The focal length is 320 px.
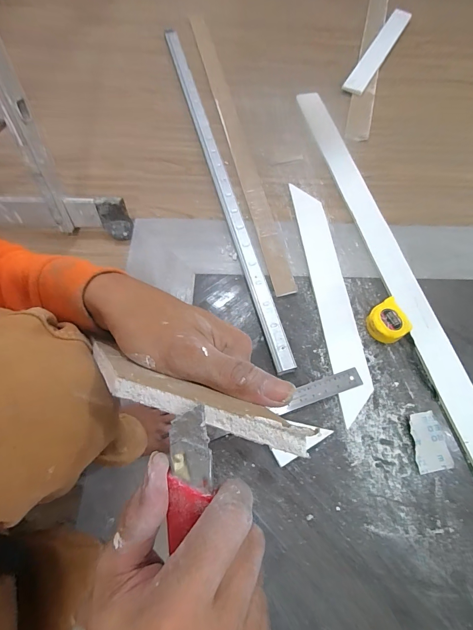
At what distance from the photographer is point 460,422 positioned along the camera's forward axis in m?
0.560

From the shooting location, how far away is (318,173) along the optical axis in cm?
87.5

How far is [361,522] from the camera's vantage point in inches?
19.83

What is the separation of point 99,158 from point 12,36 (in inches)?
27.01

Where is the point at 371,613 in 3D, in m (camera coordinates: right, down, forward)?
(0.210, 0.462, 0.450)

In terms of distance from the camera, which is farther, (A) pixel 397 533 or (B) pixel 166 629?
(A) pixel 397 533

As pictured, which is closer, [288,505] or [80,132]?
[288,505]

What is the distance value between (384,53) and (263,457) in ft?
4.348

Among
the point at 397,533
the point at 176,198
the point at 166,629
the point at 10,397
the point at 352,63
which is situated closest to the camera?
the point at 166,629

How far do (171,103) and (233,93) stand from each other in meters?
0.204

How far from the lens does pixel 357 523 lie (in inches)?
19.77

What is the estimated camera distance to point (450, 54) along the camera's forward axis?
1144 mm

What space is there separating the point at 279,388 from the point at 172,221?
2.369 feet

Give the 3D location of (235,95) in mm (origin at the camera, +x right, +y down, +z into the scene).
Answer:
(3, -689, 1063)

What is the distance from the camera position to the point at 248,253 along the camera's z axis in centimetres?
73.4

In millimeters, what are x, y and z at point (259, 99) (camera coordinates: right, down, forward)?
(80, -677, 1054)

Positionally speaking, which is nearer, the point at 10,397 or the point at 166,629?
the point at 166,629

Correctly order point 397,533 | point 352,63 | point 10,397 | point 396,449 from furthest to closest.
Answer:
point 352,63
point 396,449
point 397,533
point 10,397

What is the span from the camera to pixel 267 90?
1.079 metres

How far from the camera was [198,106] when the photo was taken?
97.2 cm

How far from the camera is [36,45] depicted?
3.797 ft

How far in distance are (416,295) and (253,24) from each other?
1227mm

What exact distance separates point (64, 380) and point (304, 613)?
0.547m
